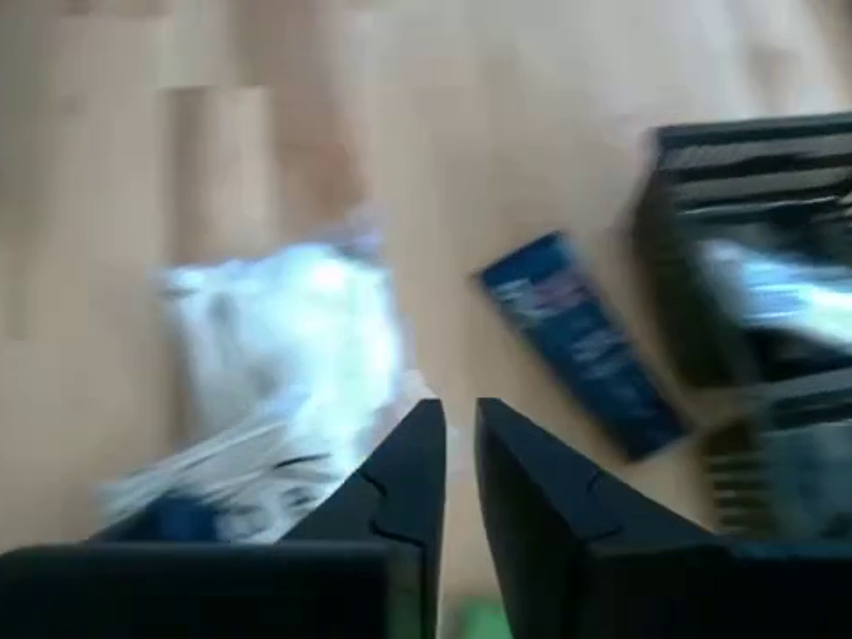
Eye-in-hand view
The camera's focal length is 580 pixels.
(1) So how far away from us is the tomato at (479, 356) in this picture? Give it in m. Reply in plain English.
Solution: This photo doesn't show any tomato.
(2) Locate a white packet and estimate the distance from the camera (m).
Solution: (299, 362), 0.203 m
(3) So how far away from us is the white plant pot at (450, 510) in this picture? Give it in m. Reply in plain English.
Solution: This image doesn't seem to have a white plant pot in it.
